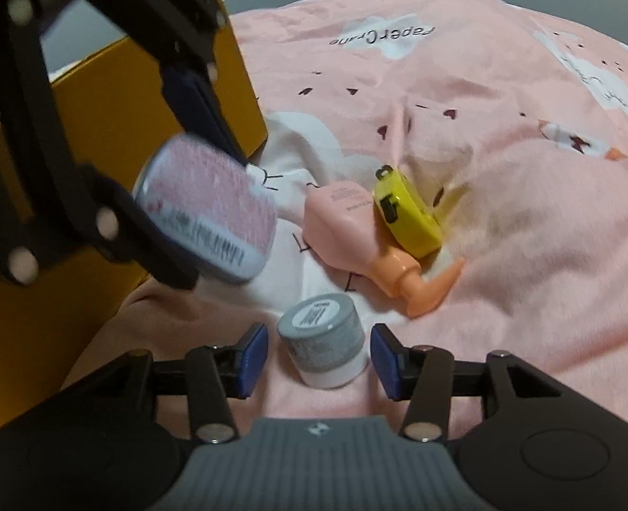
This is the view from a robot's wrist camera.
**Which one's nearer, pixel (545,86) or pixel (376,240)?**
pixel (376,240)

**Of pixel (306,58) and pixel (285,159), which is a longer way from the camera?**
pixel (306,58)

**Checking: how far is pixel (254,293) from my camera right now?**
17.7 cm

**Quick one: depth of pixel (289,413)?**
14.8 cm

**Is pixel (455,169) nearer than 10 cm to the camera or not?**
no

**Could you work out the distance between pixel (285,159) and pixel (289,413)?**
16.9 cm

